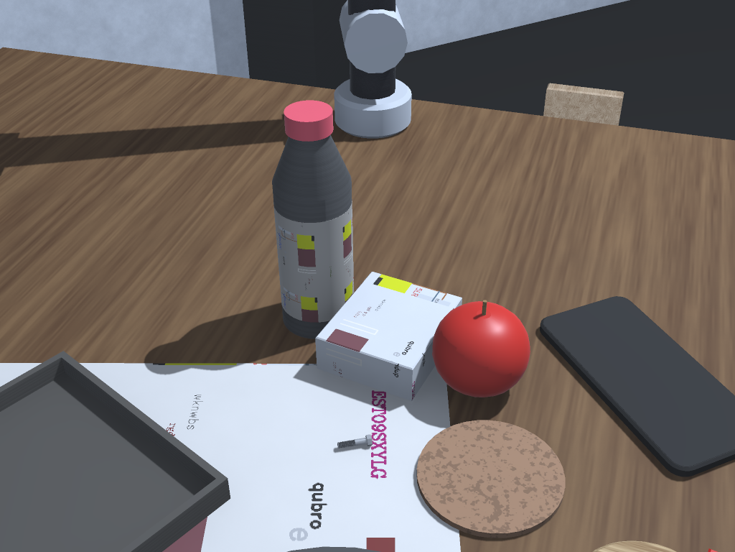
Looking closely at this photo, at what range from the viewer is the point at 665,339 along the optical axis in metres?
0.618

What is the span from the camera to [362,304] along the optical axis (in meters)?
0.619

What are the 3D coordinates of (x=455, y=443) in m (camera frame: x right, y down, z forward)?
(0.053, 0.101, 0.548)

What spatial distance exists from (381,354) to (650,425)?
6.69 inches

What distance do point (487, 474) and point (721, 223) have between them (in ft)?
1.145

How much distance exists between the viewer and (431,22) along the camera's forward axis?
334.9cm

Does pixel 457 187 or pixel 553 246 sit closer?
pixel 553 246

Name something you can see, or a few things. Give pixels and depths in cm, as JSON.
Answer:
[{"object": "coaster", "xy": [490, 479], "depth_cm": 52.6}, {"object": "box", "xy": [385, 335], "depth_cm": 59.3}]

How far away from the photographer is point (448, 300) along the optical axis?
622 millimetres

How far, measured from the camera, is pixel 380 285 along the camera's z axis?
636 mm

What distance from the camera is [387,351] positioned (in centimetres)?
58.0

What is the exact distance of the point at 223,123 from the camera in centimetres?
89.9

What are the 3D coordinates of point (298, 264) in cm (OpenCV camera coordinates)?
(-4.6, -0.7, 59.9)

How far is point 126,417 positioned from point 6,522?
0.301ft

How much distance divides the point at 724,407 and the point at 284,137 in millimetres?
483

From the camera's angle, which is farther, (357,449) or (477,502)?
(357,449)

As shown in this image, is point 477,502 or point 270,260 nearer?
point 477,502

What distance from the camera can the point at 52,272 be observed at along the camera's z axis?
0.700 meters
